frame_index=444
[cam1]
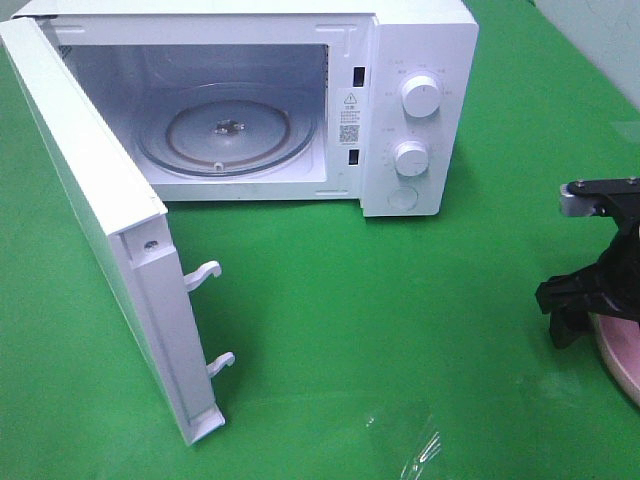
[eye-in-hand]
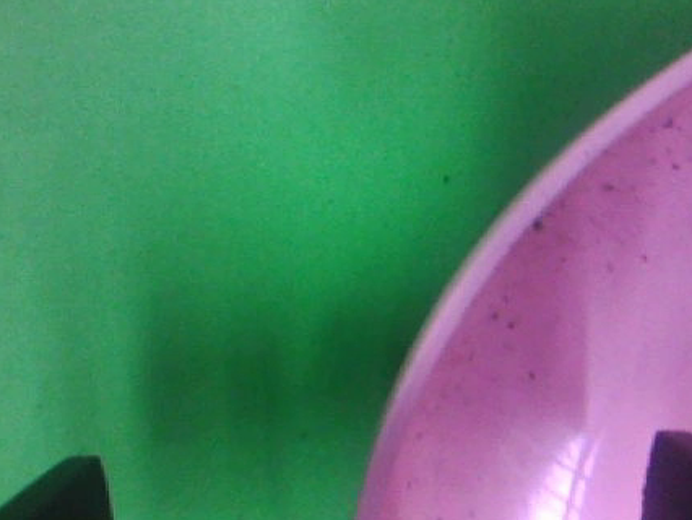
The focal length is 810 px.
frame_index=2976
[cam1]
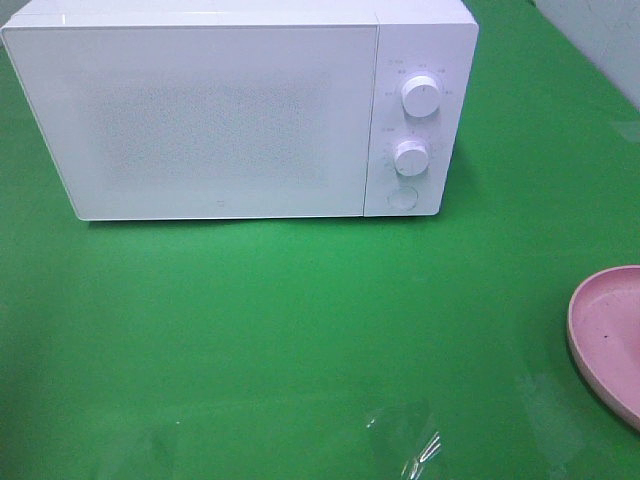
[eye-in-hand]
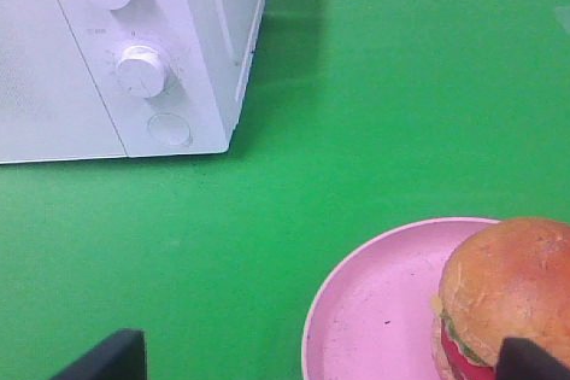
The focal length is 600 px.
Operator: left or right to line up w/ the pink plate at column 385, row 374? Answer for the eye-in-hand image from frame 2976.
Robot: Right, I think.
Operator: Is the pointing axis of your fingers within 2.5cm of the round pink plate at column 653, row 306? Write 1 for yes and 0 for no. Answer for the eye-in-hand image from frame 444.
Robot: 0
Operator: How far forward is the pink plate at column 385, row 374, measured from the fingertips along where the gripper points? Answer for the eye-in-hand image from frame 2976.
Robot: 22cm from the fingertips.
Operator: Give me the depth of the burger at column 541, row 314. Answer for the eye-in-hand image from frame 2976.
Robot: It's about 27cm away.
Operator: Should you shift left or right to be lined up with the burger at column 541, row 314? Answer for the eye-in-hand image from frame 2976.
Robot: Right, as far as I can tell.
